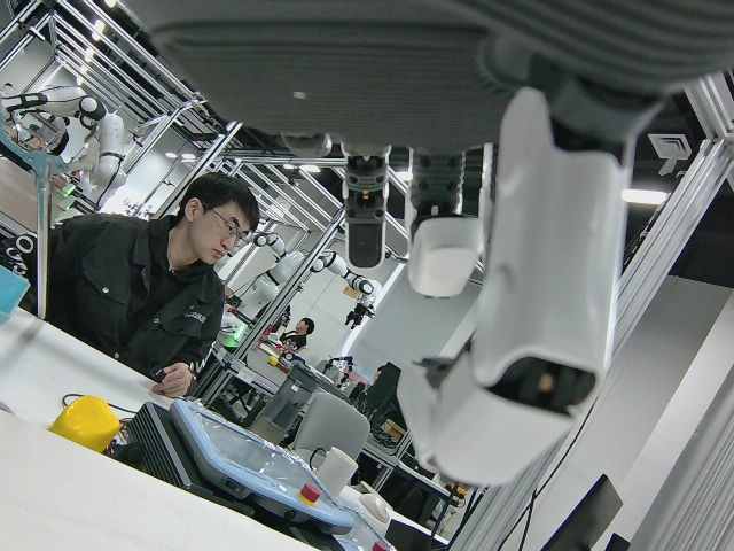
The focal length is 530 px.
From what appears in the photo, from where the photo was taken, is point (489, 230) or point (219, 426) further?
point (219, 426)

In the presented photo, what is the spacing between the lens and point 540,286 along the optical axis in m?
0.077

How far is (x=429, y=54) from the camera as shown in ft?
0.266

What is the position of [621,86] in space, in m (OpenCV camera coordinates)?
(0.034, -0.025, 0.071)

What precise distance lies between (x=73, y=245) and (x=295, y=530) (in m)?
0.997

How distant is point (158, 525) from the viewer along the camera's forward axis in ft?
1.594

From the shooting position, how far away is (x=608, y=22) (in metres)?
0.064

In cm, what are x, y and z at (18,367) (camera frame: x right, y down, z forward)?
(-53.9, 14.6, 81.4)

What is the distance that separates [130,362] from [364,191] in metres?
1.351

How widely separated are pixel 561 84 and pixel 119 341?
58.26 inches

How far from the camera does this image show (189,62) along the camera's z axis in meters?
0.086

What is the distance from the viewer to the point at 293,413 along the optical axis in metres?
1.200

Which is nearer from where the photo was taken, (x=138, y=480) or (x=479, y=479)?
(x=479, y=479)

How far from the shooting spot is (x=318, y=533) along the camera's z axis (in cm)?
81.0

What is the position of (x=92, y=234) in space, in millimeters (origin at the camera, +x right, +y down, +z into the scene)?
(-724, -101, 1387)

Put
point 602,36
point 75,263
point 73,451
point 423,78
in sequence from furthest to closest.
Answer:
point 75,263, point 73,451, point 423,78, point 602,36

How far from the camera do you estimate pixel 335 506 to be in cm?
85.2

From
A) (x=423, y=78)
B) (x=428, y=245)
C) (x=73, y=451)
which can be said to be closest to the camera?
(x=423, y=78)

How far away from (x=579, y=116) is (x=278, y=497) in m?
0.757

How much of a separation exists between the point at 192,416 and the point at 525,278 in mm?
814

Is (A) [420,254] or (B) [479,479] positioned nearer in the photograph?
(B) [479,479]

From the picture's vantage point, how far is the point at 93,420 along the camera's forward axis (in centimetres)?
66.3
